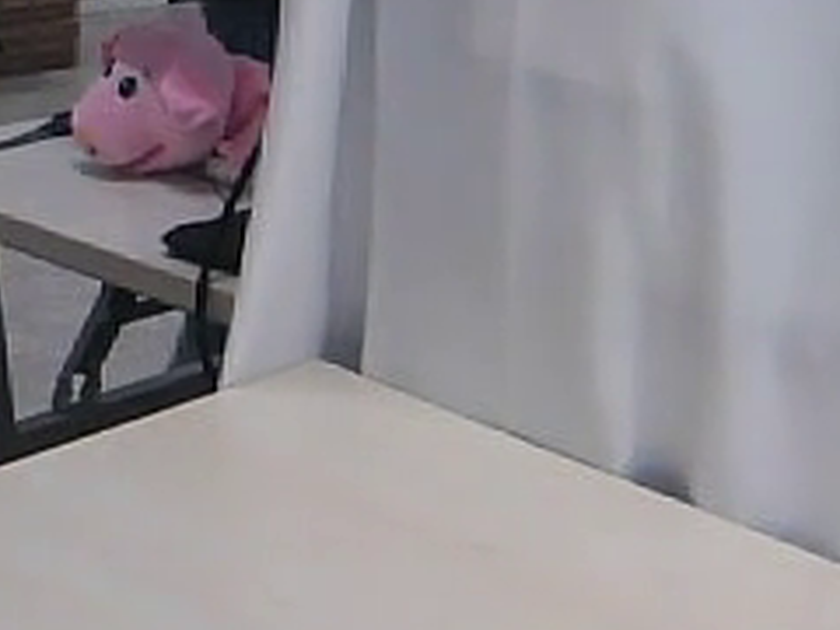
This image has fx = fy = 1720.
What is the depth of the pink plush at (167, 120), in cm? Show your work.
True span ≈ 11.2 cm
Edges: (142, 172), (209, 37)
Apparent span = sqrt((209 - 142)^2 + (172 - 37)^2) = 151 px
Depth = focal length * true span / apparent span = 1720 * 11.2 / 151 = 127.6 cm
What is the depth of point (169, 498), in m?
0.884
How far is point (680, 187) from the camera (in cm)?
85.5
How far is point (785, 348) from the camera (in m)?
0.865
